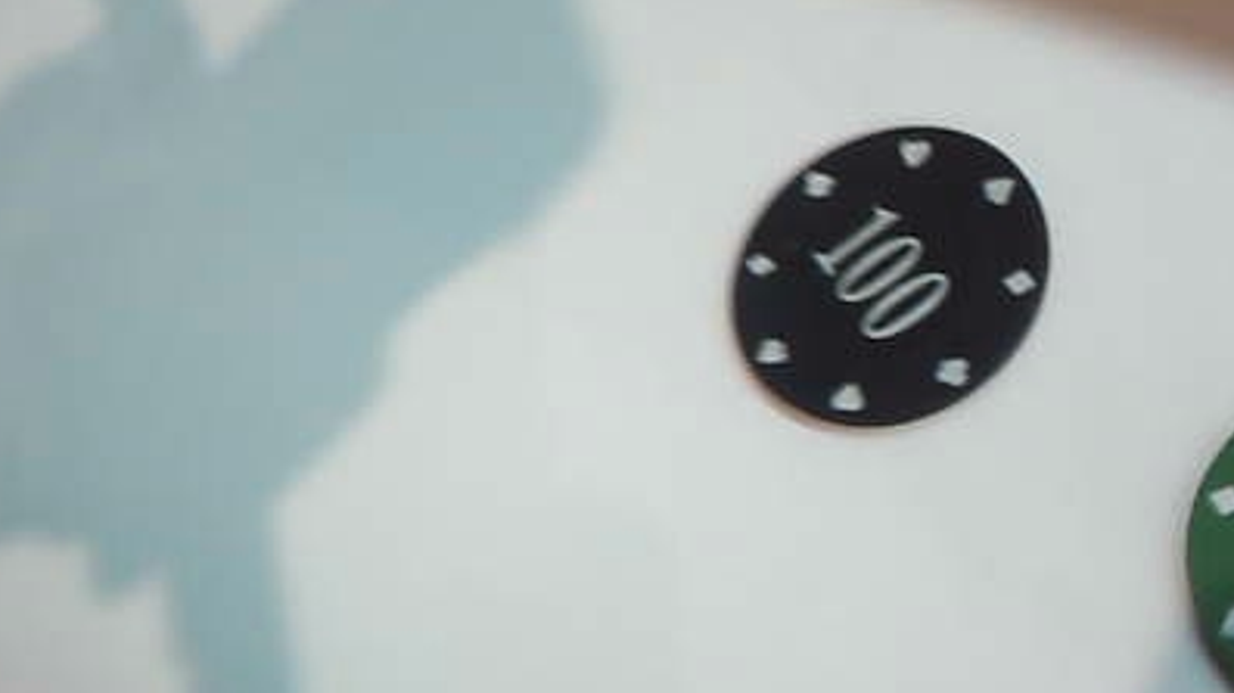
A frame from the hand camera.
the black chip located at (893, 275) span across (meters) = 0.038
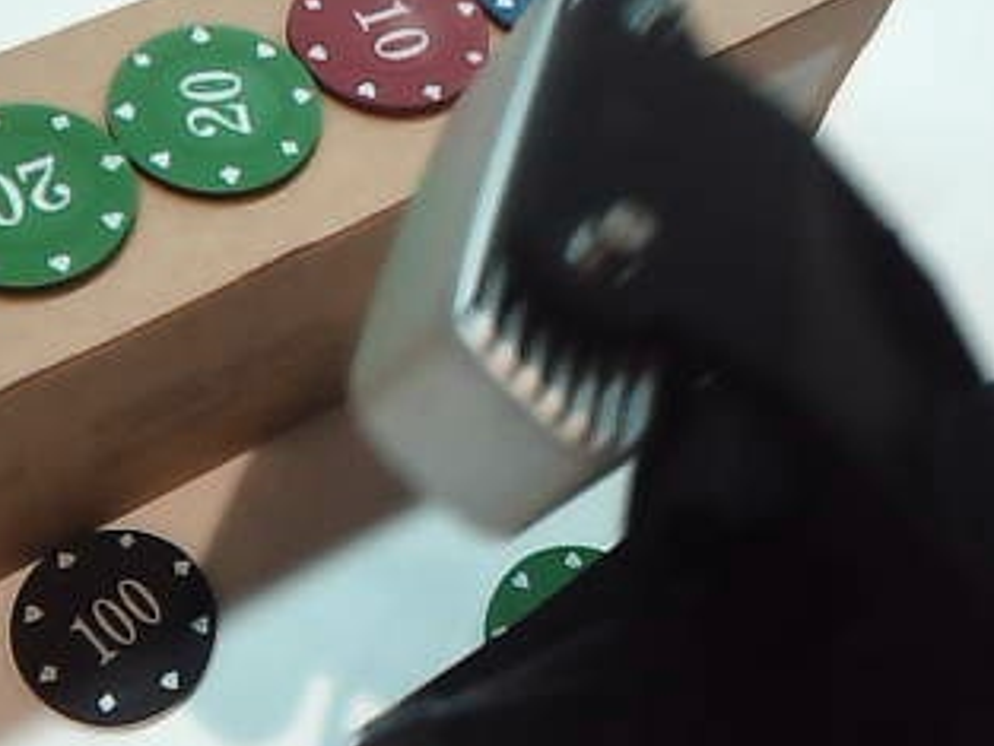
the chip located at (115, 611) span across (meters) = 0.038
